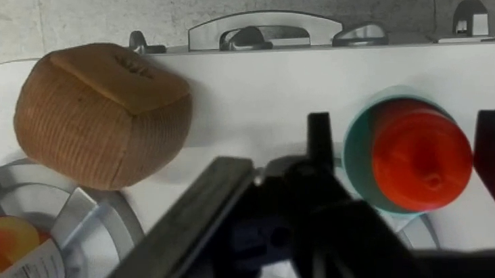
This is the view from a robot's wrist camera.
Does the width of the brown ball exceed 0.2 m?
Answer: No.
